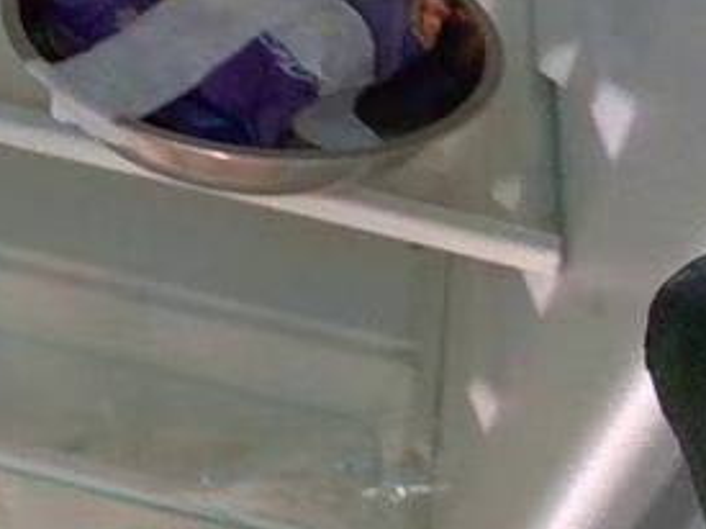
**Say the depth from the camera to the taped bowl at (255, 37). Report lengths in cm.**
32.2 cm

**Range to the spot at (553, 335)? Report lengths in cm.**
32.9 cm

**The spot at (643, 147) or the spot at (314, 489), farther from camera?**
The spot at (314, 489)

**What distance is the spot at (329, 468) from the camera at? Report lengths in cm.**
49.3 cm

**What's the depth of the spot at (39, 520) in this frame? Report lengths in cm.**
48.3 cm

